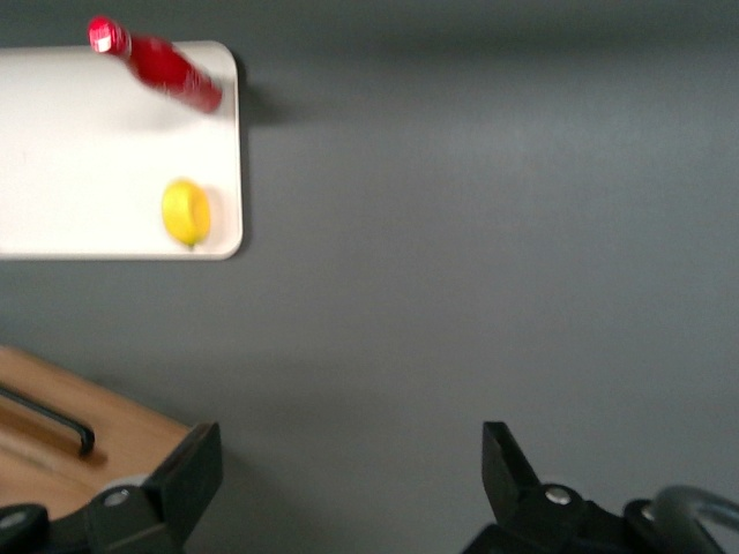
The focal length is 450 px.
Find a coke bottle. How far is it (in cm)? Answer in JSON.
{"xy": [152, 58], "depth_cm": 42.9}
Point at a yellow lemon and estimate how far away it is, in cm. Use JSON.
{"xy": [186, 208], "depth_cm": 52.8}
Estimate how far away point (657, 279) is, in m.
0.542
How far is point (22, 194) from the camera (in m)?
0.595
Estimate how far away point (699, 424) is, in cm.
56.0
